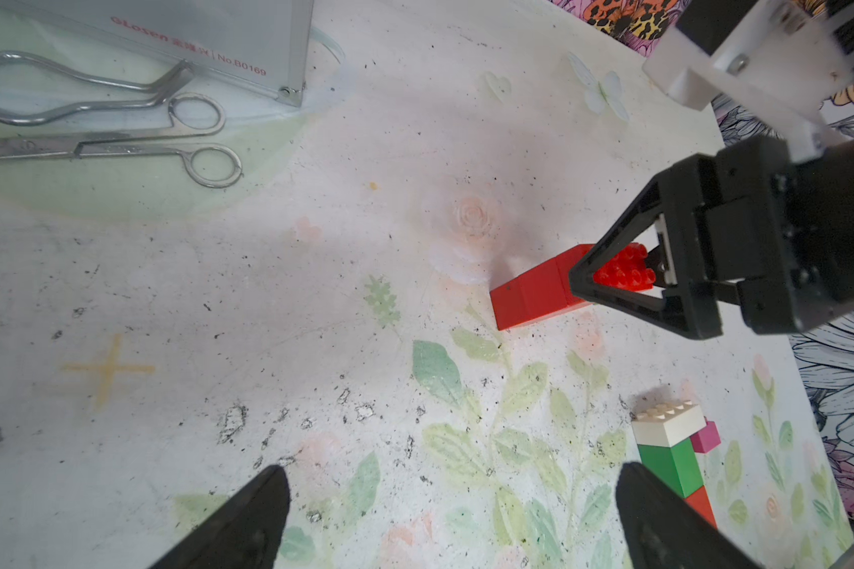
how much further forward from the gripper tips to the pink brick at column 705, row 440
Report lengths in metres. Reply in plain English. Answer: Along where the gripper points, the separation between its tips and the pink brick at column 705, row 440 is 0.162 m.
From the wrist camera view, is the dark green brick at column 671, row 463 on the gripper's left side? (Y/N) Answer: N
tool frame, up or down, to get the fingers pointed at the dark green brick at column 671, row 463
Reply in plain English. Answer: In the end effector's frame, the vertical direction toward the dark green brick at column 671, row 463 is down.
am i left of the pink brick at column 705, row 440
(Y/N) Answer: Y
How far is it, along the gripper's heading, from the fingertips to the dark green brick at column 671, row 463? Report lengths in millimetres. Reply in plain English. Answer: The approach-axis offset between the TCP and the dark green brick at column 671, row 463 is 136 mm.
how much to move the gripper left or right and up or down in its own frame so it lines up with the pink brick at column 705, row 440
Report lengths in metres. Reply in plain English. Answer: The sideways and vertical offset from the gripper's axis to the pink brick at column 705, row 440 is 0.232 m to the right and 0.170 m down.
